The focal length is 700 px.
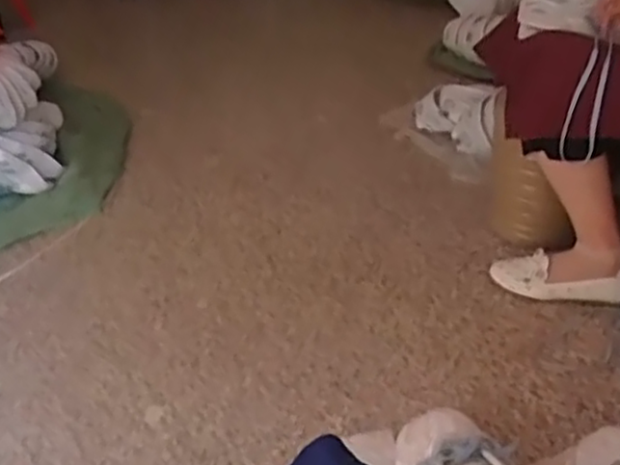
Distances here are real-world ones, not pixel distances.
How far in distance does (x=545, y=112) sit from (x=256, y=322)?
586mm

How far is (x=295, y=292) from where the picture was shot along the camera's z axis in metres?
1.285

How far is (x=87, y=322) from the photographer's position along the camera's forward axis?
1.267 metres

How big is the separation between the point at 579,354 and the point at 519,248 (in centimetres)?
27.6

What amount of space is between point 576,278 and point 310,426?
0.504m

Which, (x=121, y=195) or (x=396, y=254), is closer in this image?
(x=396, y=254)

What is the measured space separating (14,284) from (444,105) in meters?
0.979

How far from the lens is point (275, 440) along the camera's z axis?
1.028 m

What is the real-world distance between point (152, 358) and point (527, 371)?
0.608 m

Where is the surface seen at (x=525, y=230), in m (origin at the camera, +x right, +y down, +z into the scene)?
(0.395, -0.004, 1.281)

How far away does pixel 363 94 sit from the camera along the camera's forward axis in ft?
6.539

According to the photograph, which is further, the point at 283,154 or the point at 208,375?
the point at 283,154

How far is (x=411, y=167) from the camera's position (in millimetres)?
1596

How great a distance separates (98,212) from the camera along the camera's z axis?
155.7 cm

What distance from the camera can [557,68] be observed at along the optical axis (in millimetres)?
1022

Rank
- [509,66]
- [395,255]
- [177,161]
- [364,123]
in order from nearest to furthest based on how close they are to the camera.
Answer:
[509,66], [395,255], [177,161], [364,123]

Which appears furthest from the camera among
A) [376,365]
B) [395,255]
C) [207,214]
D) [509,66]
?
[207,214]

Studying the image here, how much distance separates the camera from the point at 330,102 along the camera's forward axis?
200.9 cm

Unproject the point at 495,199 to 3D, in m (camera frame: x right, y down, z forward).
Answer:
(0.372, -0.066, 1.409)

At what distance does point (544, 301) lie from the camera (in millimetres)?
1190

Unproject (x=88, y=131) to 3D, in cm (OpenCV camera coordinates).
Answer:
(-55.5, -25.4, 177.0)

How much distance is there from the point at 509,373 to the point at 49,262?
36.41 inches

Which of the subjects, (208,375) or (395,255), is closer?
(208,375)
